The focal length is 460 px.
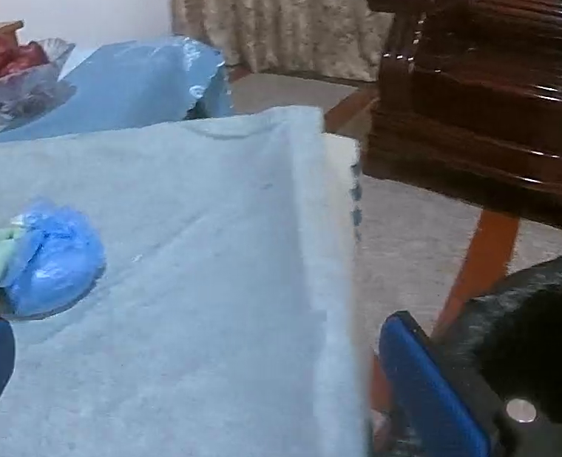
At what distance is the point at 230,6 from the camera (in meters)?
2.22

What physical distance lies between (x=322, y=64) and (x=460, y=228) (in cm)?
133.2

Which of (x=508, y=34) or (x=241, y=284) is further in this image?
(x=508, y=34)

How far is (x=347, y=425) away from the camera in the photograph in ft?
0.68

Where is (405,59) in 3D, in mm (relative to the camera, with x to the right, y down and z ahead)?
(360, -453, 1169)

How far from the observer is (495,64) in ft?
3.93

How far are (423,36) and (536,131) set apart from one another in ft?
1.37

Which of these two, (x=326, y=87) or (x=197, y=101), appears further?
(x=326, y=87)

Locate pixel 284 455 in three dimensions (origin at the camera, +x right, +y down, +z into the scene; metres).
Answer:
(0.006, 0.110, 0.201)

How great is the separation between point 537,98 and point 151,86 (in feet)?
3.05

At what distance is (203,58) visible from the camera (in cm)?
97.0

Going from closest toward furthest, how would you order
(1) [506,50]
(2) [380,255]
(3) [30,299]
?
(3) [30,299] < (2) [380,255] < (1) [506,50]

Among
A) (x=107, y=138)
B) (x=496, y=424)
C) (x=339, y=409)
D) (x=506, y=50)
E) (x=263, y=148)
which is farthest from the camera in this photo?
(x=506, y=50)

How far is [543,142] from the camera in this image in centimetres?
104.0

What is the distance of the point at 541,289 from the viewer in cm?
25.5

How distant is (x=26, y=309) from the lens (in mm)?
275

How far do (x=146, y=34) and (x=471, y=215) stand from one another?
77.88 inches

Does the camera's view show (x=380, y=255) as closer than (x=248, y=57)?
Yes

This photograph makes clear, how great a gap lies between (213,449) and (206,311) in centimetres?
10.1

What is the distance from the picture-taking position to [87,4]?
1.88m

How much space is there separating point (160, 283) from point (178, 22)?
2496 millimetres

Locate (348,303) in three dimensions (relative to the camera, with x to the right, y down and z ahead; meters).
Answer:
(0.042, 0.046, 0.277)

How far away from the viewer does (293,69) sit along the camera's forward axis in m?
2.27
